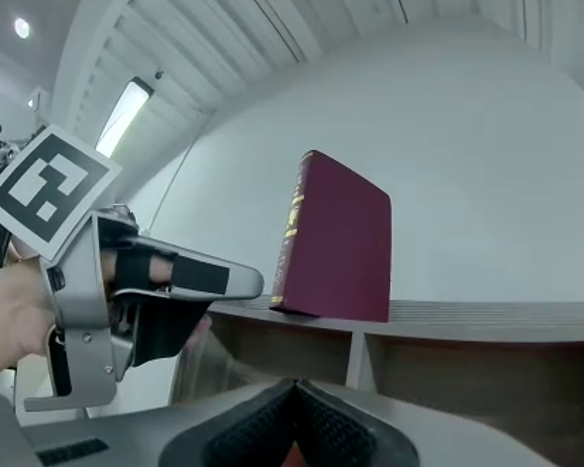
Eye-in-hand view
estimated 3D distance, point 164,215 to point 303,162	109 cm
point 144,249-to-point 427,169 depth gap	27 cm
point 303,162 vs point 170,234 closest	point 303,162
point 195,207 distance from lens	90 cm
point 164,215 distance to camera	111 cm
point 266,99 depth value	111 cm
